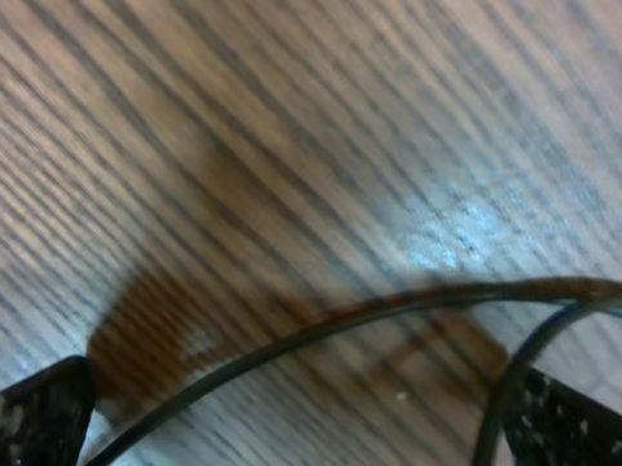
Point x=354, y=256 appears at a camera distance of 9.3 cm.
The distance separating point x=118, y=130 and point x=354, y=256 is roughly 5.8 cm.
The depth of point x=268, y=368 is 9.6 cm.
Seen from the camera, point x=143, y=66 lies at a depth of 8.7 cm.
